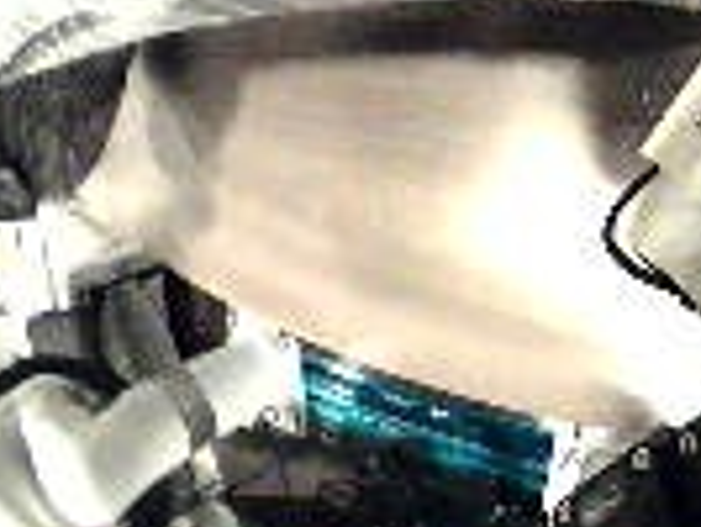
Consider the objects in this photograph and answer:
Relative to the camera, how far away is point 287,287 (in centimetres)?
37.6

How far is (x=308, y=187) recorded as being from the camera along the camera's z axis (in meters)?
0.331

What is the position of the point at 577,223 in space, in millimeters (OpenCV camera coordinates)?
(130, -22, 206)

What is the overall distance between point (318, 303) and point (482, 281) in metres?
0.152

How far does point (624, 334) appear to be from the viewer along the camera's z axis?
20.3 cm

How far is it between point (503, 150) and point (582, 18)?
0.309ft

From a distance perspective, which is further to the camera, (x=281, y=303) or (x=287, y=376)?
(x=287, y=376)

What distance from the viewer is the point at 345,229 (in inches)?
12.47

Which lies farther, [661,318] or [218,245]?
[218,245]

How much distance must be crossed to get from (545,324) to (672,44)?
19.0 centimetres

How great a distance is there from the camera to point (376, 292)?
0.313 metres

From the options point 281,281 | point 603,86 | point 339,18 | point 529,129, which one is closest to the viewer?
point 603,86

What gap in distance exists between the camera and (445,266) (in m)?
0.270

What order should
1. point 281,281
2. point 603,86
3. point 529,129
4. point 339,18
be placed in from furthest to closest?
1. point 281,281
2. point 339,18
3. point 529,129
4. point 603,86

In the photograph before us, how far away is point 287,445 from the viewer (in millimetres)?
599

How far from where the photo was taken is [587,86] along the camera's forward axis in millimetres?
182

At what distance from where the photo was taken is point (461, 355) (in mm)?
281

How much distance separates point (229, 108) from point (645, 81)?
351mm

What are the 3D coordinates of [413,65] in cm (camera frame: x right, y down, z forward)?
(3.5, -13.2, 24.8)

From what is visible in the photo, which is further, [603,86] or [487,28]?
[487,28]

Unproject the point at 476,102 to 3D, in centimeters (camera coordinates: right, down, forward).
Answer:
(7.3, -10.0, 22.7)

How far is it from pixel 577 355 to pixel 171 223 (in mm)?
450

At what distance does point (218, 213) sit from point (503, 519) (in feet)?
1.464
